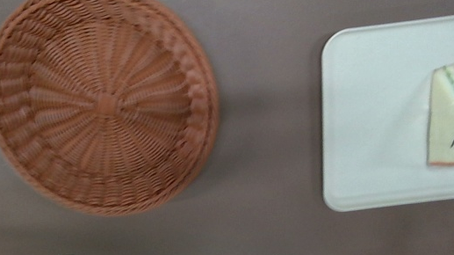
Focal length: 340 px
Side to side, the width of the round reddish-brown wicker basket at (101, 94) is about 11.3 inches.
